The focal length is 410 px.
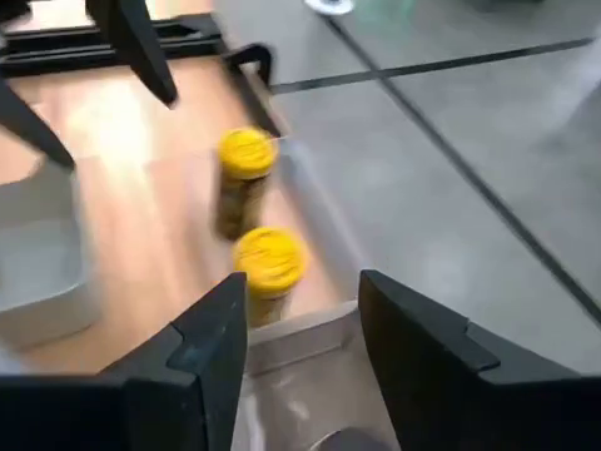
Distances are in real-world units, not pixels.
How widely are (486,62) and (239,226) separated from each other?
2705 mm

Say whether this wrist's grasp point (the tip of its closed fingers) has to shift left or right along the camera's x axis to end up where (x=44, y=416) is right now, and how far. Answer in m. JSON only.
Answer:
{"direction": "left", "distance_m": 0.021}

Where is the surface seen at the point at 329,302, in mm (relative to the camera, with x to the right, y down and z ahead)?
(27, 73, 392)

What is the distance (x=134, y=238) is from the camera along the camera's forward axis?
391 millimetres

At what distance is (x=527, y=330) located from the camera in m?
1.452

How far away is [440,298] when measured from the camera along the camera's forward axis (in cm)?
146.1

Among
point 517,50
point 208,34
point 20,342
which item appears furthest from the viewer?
point 517,50

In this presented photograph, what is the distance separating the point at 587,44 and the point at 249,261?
11.815 feet

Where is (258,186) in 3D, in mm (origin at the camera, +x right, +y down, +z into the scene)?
(-36, -33, 339)

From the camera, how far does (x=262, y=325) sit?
0.983ft

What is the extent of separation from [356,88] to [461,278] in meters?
1.155

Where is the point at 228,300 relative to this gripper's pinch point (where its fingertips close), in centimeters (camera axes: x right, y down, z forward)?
(-1.5, -0.2, -2.3)

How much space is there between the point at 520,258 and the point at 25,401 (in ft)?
6.032

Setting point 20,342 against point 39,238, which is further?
point 39,238

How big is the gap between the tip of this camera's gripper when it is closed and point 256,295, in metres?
0.164

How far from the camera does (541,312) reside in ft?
4.949

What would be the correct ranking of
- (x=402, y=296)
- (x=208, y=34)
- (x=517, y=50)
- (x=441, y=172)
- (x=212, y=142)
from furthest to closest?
(x=517, y=50) > (x=441, y=172) > (x=208, y=34) > (x=212, y=142) > (x=402, y=296)

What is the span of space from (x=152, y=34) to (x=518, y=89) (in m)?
2.727

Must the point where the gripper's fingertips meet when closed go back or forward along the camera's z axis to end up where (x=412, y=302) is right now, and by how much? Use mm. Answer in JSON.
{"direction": "back", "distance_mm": 22}

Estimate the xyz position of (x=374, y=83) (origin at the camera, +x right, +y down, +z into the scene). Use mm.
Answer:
(394, -766, 2239)

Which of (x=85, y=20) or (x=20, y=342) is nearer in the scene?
(x=20, y=342)

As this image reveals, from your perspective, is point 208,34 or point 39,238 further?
point 208,34

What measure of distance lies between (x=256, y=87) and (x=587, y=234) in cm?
178.6

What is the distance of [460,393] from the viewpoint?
64 millimetres

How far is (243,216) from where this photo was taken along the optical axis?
36.2cm

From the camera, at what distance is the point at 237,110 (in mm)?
536

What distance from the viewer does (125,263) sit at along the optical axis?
0.373 metres
